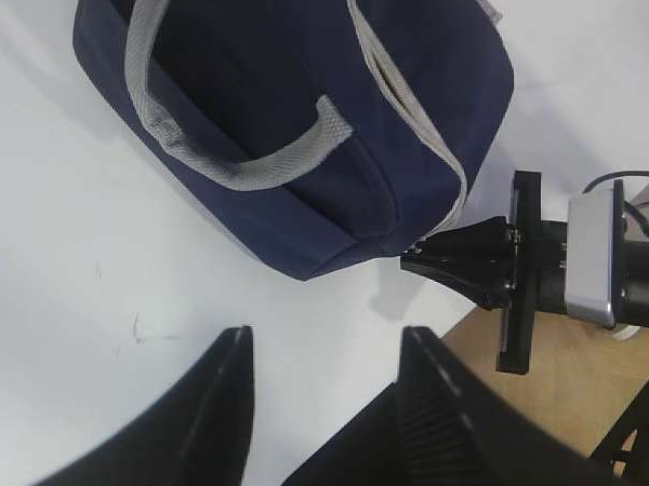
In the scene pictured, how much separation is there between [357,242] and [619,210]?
13.3 centimetres

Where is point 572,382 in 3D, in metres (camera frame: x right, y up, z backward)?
(0.644, -0.363, -1.415)

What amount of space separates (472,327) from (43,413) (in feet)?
1.111

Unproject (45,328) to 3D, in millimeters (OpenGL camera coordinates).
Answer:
(-192, -59, -370)

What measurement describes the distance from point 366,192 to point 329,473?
26.4cm

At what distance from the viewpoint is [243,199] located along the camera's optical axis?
31.2 cm

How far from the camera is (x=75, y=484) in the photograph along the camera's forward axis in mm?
64

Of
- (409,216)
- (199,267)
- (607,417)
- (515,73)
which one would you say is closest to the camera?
(409,216)

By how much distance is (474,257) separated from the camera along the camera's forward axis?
0.323 metres

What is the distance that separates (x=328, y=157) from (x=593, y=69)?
0.440m

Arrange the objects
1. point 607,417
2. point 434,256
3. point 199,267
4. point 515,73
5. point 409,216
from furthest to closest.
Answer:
point 607,417 → point 515,73 → point 199,267 → point 434,256 → point 409,216

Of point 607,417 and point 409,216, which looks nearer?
point 409,216

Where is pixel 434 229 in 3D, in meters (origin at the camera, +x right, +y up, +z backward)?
(0.060, 0.007, -0.290)

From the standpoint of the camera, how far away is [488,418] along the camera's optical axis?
8.2 centimetres

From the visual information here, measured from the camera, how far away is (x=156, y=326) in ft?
1.283

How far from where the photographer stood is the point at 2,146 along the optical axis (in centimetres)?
37.7

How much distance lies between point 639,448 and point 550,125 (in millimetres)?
338

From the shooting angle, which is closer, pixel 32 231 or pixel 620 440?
pixel 32 231

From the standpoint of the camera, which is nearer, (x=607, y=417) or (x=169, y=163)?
(x=169, y=163)

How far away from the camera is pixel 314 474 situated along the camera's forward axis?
414 millimetres

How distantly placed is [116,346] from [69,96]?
0.616 feet

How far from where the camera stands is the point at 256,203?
0.998 ft

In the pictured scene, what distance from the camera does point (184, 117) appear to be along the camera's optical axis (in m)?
0.286
